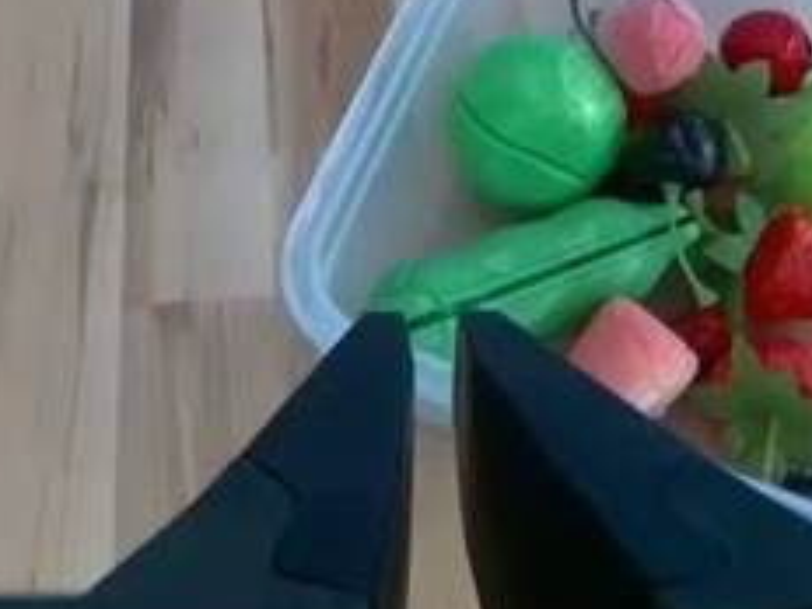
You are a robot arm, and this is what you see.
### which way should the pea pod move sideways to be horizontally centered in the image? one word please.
left

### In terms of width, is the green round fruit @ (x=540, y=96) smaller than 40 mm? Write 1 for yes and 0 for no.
0

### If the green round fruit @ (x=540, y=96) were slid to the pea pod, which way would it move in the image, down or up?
down

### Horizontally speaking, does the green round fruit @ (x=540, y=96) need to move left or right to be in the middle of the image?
left

